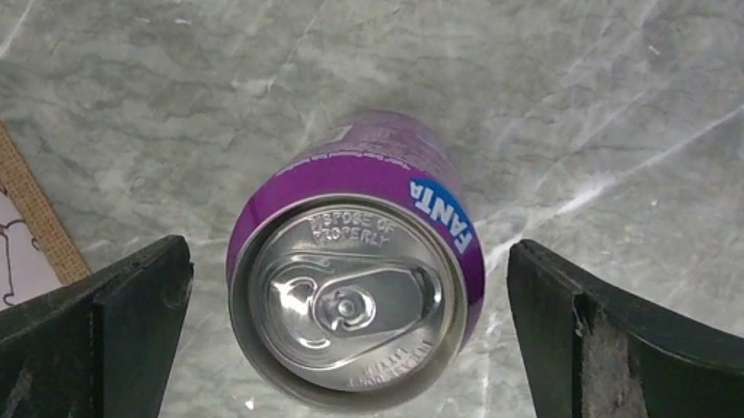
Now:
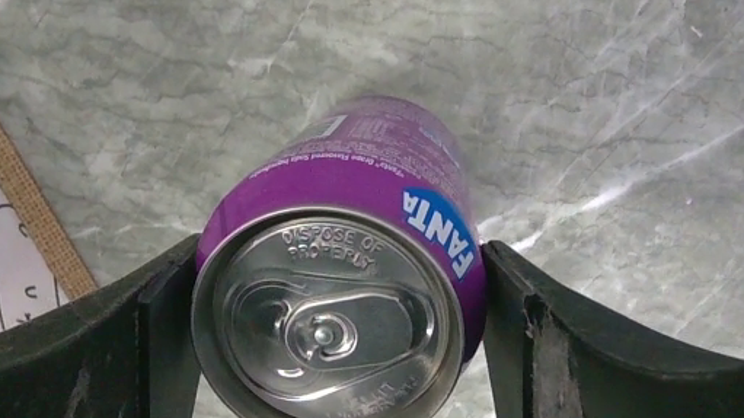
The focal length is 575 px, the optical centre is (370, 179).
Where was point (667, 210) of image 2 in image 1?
[635, 211]
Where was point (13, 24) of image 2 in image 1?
[29, 50]
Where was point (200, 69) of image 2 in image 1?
[205, 89]
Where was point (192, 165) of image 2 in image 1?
[198, 179]
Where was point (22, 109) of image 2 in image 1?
[36, 130]
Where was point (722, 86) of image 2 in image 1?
[679, 98]
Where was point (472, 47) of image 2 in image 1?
[455, 66]
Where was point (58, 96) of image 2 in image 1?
[71, 117]
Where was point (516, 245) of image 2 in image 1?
[503, 246]
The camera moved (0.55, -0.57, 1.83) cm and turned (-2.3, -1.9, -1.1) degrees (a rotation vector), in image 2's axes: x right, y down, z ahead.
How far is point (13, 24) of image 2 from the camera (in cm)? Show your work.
Match in image 1: (29, 50)
Lens distortion: small
Without the rotation = (29, 50) rotated by (2.3, 1.9, 1.1) degrees = (54, 22)
Shift in x = 54 - 13 = 41 px
Pixels from centre = 54 - 370 = -316 px
Depth = (focal length * move right - pixels from centre * move ahead) / shift = (575 * 0.55 - (-316) * 1.83) / 41 = (316.25 - (-578.28)) / 41 = 894.53 / 41 = 21.8 cm
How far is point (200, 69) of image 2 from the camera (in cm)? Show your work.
Match in image 1: (205, 89)
Lens distortion: small
Without the rotation = (205, 89) rotated by (2.3, 1.9, 1.1) degrees = (226, 63)
Shift in x = 226 - 200 = 26 px
Pixels from centre = 226 - 370 = -144 px
Depth = (focal length * move right - pixels from centre * move ahead) / shift = (575 * 0.55 - (-144) * 1.83) / 26 = (316.25 - (-263.52)) / 26 = 579.77 / 26 = 22.3 cm
